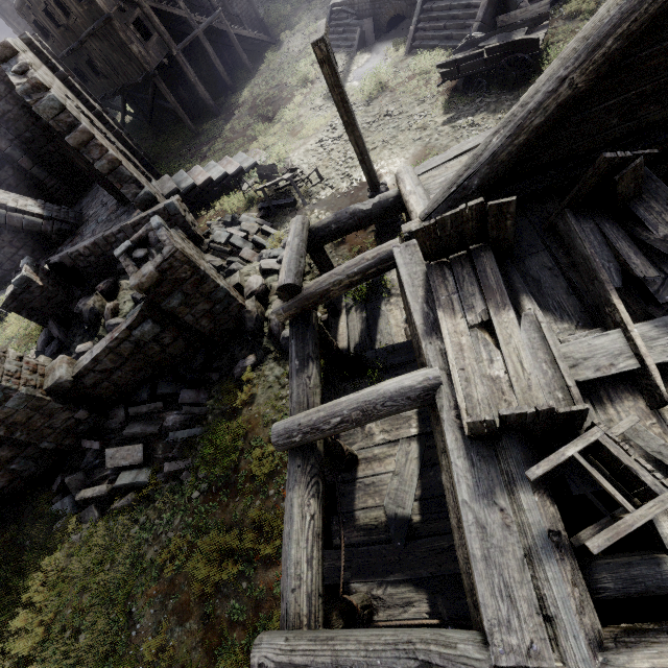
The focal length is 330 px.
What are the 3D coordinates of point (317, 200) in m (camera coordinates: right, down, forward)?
(-0.61, -4.99, 12.52)

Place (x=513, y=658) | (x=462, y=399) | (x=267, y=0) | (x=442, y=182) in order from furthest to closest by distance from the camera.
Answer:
1. (x=267, y=0)
2. (x=442, y=182)
3. (x=462, y=399)
4. (x=513, y=658)

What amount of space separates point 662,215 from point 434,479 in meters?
4.70

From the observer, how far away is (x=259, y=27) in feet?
89.2

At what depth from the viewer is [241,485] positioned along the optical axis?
726 cm

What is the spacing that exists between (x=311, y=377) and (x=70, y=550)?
7.31m

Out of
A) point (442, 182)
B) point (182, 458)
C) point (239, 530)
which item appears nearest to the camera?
point (442, 182)

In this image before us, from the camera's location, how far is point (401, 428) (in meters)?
6.43

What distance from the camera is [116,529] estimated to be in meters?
7.64

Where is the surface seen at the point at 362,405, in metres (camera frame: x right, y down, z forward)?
(0.33, 0.83, 3.89)

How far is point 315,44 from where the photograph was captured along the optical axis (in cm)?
658

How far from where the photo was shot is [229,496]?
23.4ft

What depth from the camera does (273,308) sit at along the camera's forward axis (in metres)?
5.70

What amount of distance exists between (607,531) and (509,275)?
2658 mm

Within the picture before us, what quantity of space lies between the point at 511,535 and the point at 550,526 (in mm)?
285

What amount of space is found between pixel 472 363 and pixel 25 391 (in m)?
9.28

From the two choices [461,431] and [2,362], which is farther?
[2,362]

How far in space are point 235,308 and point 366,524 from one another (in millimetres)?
6061

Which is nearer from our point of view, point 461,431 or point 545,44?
point 461,431

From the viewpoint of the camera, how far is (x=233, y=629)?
5836mm

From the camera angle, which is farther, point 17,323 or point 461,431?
point 17,323

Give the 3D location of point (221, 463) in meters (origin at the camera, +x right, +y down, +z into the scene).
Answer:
(-2.56, 2.96, 7.61)

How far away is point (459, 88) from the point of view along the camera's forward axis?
1184cm
